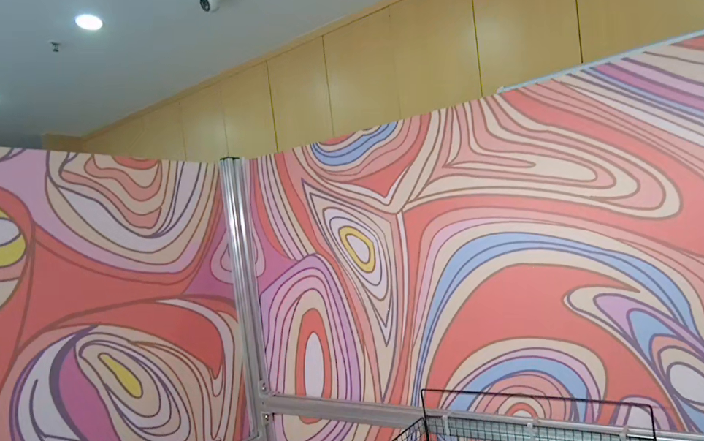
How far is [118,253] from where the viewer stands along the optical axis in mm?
938

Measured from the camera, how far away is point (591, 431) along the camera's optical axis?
0.649 metres

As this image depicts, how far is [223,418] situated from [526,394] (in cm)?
63.3

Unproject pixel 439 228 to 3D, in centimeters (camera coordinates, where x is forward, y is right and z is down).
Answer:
(84.2, 15.5, 1.6)

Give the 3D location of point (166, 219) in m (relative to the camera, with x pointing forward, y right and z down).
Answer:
(1.009, -0.342, 0.005)

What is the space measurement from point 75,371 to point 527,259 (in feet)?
2.449

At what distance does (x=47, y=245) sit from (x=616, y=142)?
34.61 inches

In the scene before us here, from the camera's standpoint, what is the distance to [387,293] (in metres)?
0.909

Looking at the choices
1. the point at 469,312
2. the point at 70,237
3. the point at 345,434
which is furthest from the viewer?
the point at 345,434

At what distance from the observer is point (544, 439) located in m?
0.693

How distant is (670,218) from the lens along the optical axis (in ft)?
1.992

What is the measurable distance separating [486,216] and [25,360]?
0.735 m

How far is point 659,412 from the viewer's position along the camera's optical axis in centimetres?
61.1

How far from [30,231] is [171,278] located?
234mm

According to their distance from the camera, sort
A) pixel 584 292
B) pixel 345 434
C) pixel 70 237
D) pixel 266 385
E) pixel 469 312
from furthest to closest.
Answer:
pixel 266 385
pixel 345 434
pixel 70 237
pixel 469 312
pixel 584 292

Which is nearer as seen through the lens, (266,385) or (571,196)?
(571,196)

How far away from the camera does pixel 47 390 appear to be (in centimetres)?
82.9

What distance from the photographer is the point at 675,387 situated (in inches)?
23.58

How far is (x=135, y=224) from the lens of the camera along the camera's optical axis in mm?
967

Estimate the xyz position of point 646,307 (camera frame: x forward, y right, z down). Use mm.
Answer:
(625, 414, 114)

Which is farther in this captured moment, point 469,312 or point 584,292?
point 469,312

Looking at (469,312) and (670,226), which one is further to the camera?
(469,312)

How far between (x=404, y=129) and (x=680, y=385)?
58.1 cm
